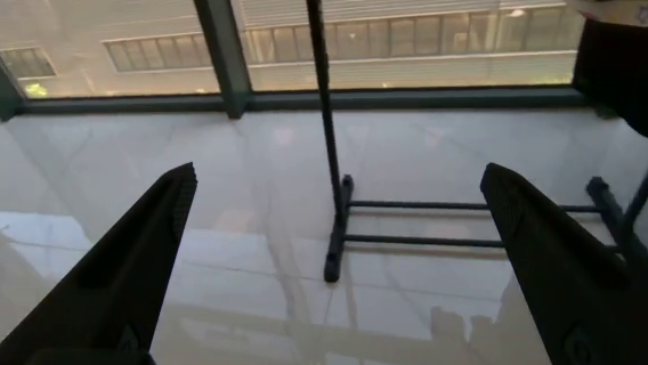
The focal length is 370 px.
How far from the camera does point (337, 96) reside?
65.41 inches

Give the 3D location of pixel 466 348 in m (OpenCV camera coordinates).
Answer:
(0.294, 0.347, 0.789)

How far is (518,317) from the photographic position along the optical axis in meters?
0.84

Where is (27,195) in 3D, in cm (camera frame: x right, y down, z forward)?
(-113.7, 5.0, 136.3)

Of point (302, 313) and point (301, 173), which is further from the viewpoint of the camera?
point (301, 173)

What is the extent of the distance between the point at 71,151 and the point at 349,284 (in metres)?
1.42

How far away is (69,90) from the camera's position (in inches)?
76.35

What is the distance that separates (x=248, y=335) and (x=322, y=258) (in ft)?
0.91

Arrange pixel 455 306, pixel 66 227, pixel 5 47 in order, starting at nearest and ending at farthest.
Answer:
pixel 455 306
pixel 66 227
pixel 5 47

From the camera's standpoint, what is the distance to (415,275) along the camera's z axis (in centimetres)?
94.5

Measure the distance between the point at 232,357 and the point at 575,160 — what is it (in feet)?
3.92

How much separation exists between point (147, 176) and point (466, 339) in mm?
1182

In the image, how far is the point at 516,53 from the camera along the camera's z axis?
1497 millimetres

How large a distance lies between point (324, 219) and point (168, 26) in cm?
117.3

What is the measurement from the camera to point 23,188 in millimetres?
1401

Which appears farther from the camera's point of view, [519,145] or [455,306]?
[519,145]

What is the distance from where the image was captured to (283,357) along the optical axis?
778 millimetres

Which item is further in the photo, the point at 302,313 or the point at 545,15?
the point at 545,15

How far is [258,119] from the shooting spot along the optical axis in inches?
63.93

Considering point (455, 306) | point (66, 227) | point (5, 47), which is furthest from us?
point (5, 47)

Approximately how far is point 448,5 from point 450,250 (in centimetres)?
93.9

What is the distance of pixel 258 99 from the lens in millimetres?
1697

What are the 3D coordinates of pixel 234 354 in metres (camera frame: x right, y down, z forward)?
(-0.193, 0.368, 0.785)
